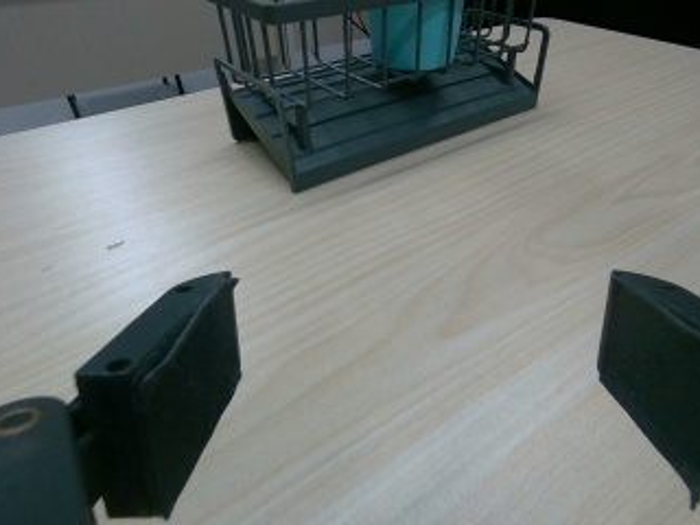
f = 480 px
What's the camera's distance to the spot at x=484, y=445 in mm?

168 millimetres.

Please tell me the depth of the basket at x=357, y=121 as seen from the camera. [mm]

331 millimetres.

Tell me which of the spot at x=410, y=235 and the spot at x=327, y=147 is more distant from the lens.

The spot at x=327, y=147.

